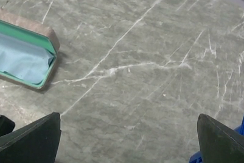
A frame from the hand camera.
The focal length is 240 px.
the light blue cloth @ (5, 54) L-R distance from jaws: 22 cm to the left
